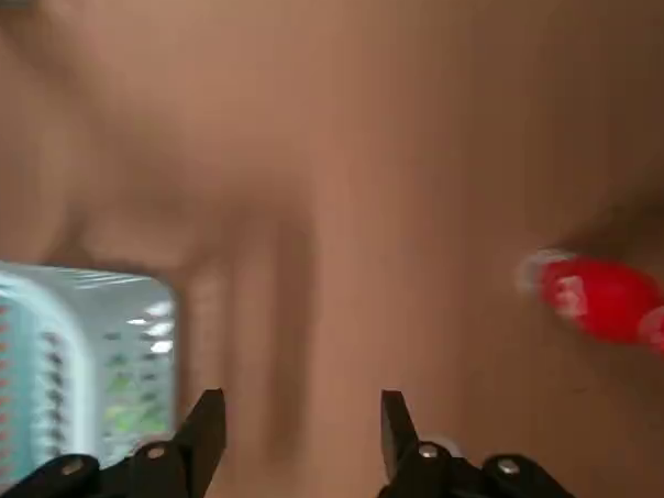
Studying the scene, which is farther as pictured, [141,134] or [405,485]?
[141,134]

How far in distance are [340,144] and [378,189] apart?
55mm

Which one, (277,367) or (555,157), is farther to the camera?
(277,367)

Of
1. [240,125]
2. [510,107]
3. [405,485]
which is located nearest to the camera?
[405,485]

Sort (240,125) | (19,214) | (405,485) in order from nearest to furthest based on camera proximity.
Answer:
(405,485) → (240,125) → (19,214)

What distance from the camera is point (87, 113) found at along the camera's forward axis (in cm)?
42.2

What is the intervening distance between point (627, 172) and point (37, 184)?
22.31 inches

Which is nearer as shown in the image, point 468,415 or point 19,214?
point 468,415

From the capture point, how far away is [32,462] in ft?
1.521

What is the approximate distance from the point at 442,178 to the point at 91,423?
33.0 centimetres

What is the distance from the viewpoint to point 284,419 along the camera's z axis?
43.4cm

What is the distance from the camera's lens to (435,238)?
1.303ft

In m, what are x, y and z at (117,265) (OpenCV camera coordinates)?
(-0.222, 0.017, 0.435)

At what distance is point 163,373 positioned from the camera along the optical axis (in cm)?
39.7

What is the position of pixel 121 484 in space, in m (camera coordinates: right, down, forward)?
(-0.048, 0.054, 0.096)

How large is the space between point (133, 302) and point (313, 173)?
0.194 m

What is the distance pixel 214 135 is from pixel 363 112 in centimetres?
14.4

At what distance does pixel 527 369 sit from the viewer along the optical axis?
401 mm

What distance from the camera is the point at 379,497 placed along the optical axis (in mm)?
80

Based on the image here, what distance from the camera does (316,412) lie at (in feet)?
1.407

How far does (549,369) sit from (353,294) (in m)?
0.198

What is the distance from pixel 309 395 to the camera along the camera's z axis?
42.8 cm

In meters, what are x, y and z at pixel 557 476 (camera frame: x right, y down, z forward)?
(0.220, 0.222, 0.409)
